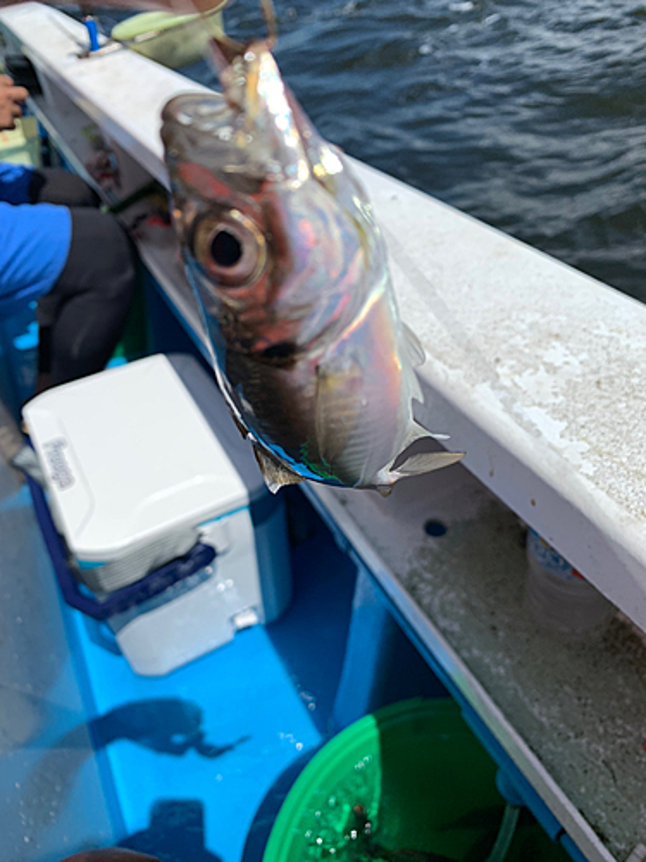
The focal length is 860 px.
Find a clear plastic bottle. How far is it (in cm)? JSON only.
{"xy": [562, 592], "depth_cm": 94.7}
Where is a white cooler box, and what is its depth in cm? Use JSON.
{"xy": [161, 507], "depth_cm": 121.8}
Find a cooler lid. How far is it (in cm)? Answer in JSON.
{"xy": [136, 455], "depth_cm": 128.7}
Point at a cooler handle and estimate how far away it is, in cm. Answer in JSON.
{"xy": [118, 595], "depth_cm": 122.7}
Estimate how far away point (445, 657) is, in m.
0.976
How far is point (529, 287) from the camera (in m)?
0.921
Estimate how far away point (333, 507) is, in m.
1.141
